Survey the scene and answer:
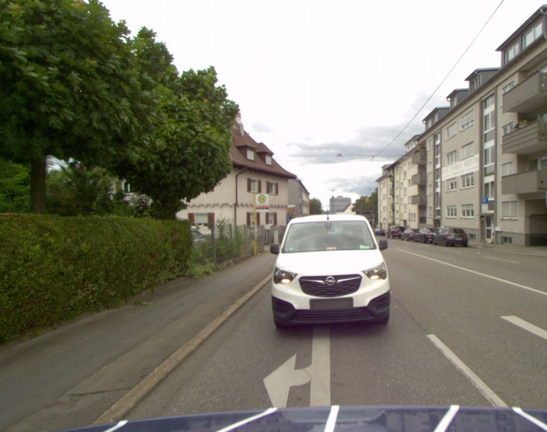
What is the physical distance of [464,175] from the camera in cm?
3071

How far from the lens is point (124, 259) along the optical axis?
6950mm

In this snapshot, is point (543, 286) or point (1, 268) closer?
point (1, 268)

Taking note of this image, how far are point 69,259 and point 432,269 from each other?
10522 mm

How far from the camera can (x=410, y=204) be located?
51445mm

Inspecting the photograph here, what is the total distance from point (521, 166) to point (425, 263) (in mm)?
13977

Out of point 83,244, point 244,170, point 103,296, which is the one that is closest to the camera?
point 83,244

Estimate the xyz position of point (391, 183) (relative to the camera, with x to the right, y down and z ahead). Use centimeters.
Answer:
(2377, -649, 6707)

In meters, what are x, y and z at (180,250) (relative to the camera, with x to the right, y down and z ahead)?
(-2.25, 0.91, 9.62)

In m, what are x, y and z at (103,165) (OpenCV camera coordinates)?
(-2.47, -0.75, 5.97)

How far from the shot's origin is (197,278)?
10.8 meters

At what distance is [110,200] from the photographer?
473 inches

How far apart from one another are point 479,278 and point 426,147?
37.6 meters

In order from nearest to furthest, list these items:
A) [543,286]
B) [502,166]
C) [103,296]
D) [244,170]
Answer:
[103,296]
[543,286]
[502,166]
[244,170]

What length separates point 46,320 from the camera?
533 cm

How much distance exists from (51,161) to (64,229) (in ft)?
3.56

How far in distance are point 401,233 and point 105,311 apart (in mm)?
41903

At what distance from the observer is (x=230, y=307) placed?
754cm

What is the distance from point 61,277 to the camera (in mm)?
5499

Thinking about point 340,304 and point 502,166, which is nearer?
point 340,304

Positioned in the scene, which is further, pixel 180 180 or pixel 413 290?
pixel 180 180

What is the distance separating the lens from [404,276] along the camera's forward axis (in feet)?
34.3

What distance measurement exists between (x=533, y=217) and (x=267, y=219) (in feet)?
70.7
